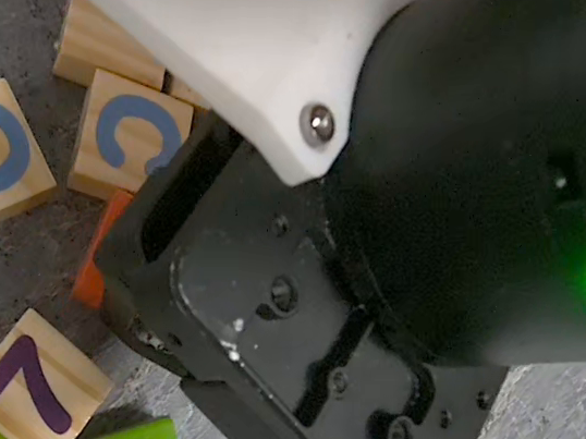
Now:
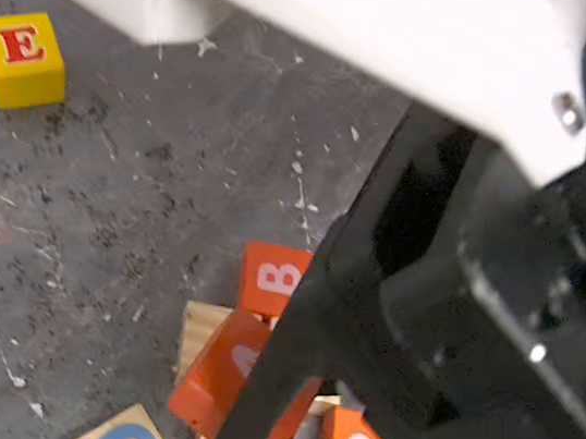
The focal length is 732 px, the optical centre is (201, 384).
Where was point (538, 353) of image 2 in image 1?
moved
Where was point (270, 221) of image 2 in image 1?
out of view
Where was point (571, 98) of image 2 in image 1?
moved
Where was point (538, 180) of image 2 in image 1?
moved
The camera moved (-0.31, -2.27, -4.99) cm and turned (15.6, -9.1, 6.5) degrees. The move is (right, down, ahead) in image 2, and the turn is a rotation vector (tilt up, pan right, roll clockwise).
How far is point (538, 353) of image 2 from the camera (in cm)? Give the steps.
Match in image 1: it moved, so can't triangulate
Depth ≈ 8.7 cm
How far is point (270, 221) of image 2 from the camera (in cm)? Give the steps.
Match in image 1: out of view, so can't triangulate
Depth ≈ 31.7 cm
